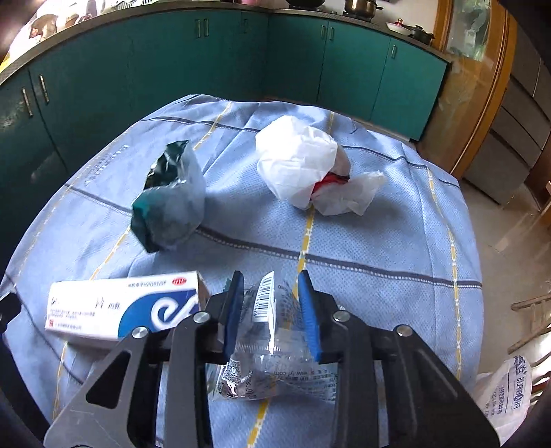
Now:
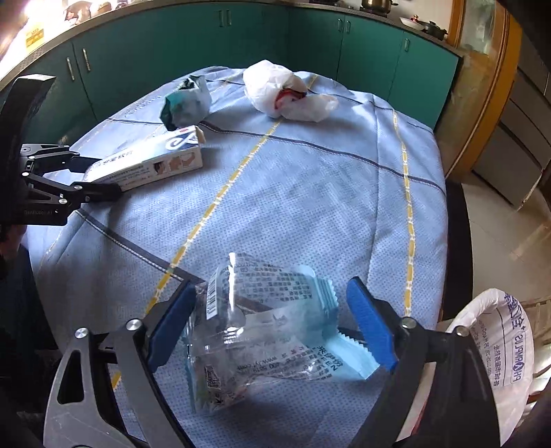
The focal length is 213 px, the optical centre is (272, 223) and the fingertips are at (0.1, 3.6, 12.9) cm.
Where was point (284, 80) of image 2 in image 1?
[330, 165]
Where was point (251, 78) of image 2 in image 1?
[271, 150]
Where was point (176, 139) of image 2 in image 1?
[167, 302]
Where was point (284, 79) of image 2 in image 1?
[329, 162]
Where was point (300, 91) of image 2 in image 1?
[344, 175]
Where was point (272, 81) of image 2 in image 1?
[311, 165]
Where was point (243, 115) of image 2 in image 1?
[257, 205]
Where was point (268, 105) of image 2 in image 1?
[298, 197]
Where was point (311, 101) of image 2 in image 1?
[356, 186]
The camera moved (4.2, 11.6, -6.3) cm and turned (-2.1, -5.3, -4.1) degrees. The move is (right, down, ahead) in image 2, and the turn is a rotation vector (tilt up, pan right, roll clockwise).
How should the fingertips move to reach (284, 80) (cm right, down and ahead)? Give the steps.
Match in image 1: (330, 165)
Lens distortion: too large to triangulate
Depth by eye ≈ 19.7 cm
Right of the camera ≈ 1.4 cm
Down from the camera ≈ -15.8 cm
From the fingertips = (right, down, depth) - fingertips = (1.4, -15.8, 19.7) - (0.1, 3.6, 12.9) = (1.3, -19.4, 6.8) cm
Between the fingers? no
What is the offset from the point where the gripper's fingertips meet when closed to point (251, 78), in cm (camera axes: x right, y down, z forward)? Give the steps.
Match in image 1: (271, 150)
Lens distortion: too large to triangulate
Depth by eye ≈ 21.0 cm
Right of the camera ≈ -2.5 cm
Down from the camera ≈ -17.3 cm
From the fingertips = (right, down, depth) - fingertips = (-2.5, -17.3, 21.0) - (0.1, 3.6, 12.9) = (-2.6, -20.9, 8.1) cm
Between the fingers? no
